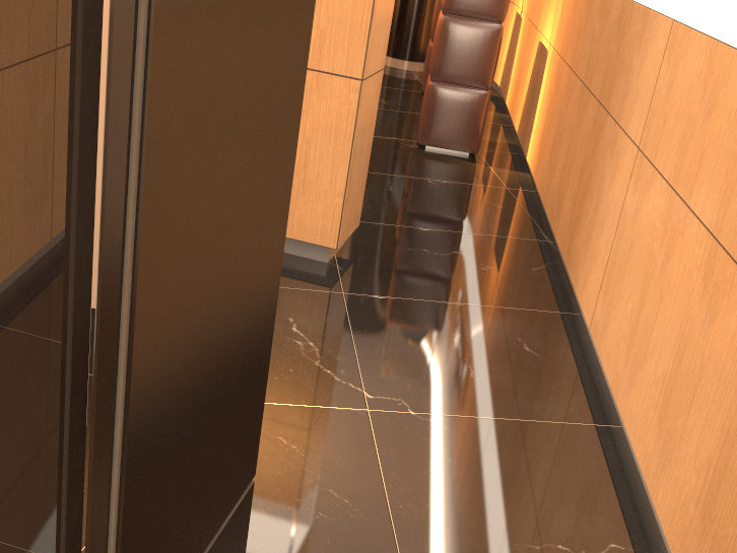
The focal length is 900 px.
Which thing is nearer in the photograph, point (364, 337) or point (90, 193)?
point (90, 193)

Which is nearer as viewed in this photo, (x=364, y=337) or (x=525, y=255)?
(x=364, y=337)

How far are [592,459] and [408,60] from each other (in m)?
7.39

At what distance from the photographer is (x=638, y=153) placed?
11.9 feet

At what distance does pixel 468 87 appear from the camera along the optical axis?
21.7 ft

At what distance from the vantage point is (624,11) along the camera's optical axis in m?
4.25

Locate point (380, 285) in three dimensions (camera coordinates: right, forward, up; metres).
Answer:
(0.06, 4.30, -0.04)

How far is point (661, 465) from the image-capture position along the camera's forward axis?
109 inches

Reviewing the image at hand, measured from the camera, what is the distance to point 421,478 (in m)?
2.92

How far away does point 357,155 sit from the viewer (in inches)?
169

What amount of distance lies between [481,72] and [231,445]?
5790 mm

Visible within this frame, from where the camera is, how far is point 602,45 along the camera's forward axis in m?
4.63

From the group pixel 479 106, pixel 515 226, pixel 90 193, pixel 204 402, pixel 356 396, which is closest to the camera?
pixel 90 193

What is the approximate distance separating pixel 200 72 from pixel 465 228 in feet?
15.0

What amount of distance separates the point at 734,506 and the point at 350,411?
140cm

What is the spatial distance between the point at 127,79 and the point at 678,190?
268 cm

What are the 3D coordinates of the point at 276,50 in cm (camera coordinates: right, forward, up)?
(-9, 92, 23)

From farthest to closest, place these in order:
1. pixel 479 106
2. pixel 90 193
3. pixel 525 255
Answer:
1. pixel 479 106
2. pixel 525 255
3. pixel 90 193

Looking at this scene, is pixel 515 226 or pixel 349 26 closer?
pixel 349 26

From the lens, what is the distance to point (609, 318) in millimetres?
3642

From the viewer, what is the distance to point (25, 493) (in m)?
0.64

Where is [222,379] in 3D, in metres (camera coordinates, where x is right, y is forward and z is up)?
(-0.16, 1.01, -0.12)

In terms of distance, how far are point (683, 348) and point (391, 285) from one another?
5.92 ft
